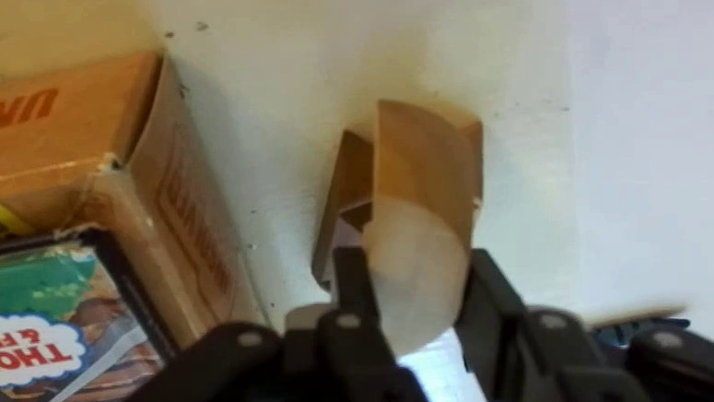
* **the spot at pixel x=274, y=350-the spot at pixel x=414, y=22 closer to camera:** The spot at pixel x=274, y=350
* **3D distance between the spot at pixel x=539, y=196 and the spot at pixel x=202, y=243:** 11 cm
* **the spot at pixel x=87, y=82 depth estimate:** 17 cm
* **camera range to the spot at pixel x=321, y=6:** 18 cm
